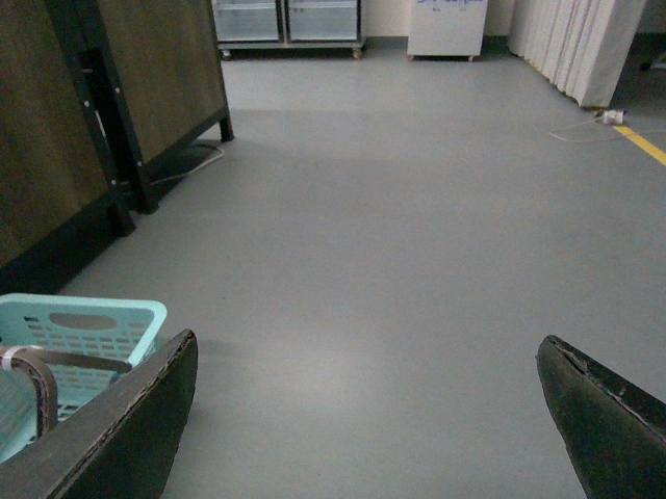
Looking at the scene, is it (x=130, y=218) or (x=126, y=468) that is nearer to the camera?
(x=126, y=468)

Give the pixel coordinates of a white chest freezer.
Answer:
(446, 26)

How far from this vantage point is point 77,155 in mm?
934

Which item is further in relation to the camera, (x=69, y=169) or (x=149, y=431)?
(x=69, y=169)

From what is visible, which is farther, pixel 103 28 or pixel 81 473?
pixel 103 28

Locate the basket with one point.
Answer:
(78, 327)

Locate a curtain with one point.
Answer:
[571, 42]

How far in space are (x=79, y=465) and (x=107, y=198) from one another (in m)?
1.125

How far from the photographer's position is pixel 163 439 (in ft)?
0.271

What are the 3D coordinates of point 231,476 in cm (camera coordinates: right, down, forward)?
(-14.5, 31.7, 58.6)

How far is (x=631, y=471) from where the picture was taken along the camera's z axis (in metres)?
0.072

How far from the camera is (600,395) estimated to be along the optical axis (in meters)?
0.078

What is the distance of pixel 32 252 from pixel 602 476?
0.999 meters

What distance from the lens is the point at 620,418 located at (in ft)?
0.242

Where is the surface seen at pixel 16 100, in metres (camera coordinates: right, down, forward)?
(-0.607, -0.296, 0.786)

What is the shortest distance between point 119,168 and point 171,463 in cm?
120.6

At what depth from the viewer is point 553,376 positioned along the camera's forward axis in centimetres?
9.4

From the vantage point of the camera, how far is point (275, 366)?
2.444 ft

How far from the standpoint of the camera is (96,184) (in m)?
0.997

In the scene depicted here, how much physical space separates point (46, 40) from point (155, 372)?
1.049 meters
